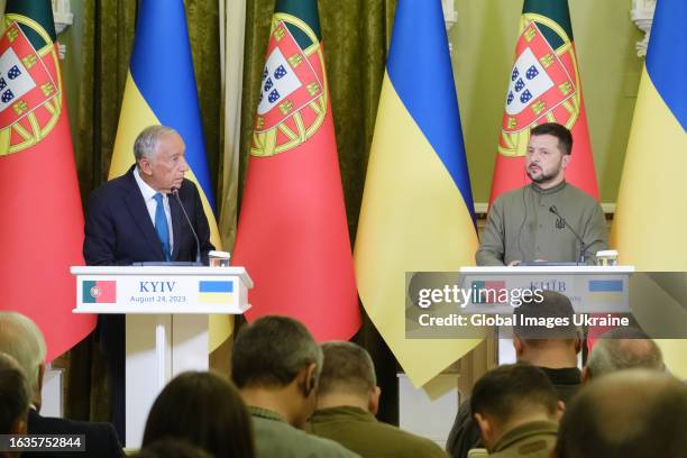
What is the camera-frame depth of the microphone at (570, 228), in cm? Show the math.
Opposite edges: (554, 205), (584, 262)
True size across the line of sight ≈ 29.3 cm
Size in pixels = sqrt((584 - 554)^2 + (262 - 205)^2) = 64 px
Focal length ≈ 2490 px
Distance = focal length * true size / size in pixels = 2490 * 29.3 / 64 = 1140.0 cm
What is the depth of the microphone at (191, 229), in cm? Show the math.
Opposite edges: (177, 189), (201, 262)
True size across the line of sight ≈ 33.1 cm
Size in pixels = sqrt((201 - 177)^2 + (262 - 189)^2) = 77 px
Distance = focal length * true size / size in pixels = 2490 * 33.1 / 77 = 1070.4 cm
